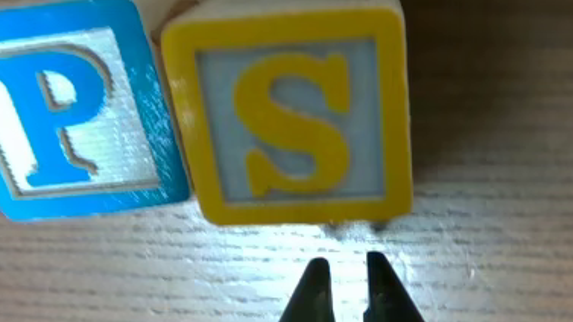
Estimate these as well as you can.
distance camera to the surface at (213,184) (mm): 69
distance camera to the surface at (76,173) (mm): 72
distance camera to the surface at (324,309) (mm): 76
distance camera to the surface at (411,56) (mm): 87
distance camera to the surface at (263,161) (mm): 67
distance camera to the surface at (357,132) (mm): 63
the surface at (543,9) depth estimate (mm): 79
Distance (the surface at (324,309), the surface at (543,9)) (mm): 62
